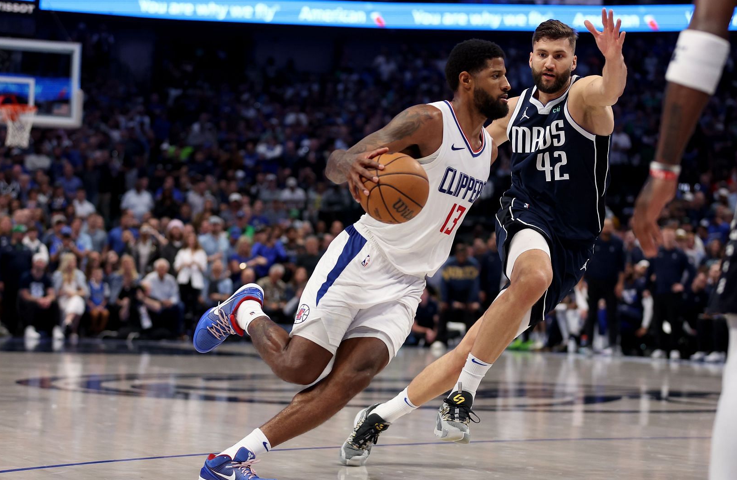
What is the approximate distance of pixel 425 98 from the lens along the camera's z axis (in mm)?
26648

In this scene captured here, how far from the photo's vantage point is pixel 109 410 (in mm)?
6621

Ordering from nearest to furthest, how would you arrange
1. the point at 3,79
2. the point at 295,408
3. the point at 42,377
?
the point at 295,408 < the point at 42,377 < the point at 3,79

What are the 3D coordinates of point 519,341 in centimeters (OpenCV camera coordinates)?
(253, 171, 1650)

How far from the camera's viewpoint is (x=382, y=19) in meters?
26.2

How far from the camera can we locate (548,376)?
10747mm

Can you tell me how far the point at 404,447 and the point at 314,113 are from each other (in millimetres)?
20974

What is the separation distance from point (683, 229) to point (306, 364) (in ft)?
39.9

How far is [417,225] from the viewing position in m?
4.75

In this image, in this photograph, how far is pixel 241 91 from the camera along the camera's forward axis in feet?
88.6

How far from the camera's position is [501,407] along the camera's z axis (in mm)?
7599

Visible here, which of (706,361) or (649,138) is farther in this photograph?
(649,138)

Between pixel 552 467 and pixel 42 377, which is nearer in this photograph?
pixel 552 467

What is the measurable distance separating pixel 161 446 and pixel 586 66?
2311cm

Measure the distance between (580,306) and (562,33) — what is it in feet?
36.3

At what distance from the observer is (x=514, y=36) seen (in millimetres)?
27721

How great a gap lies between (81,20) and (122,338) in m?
13.9

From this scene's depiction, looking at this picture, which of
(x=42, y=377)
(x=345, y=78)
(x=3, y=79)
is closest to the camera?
(x=42, y=377)

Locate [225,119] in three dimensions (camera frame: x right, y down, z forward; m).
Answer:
(-3.67, -3.10, 25.43)

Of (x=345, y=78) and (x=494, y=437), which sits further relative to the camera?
(x=345, y=78)

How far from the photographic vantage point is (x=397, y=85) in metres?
27.2

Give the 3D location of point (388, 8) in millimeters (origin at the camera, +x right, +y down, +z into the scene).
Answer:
(534, -6165, 26266)

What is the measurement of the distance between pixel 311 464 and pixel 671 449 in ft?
7.16
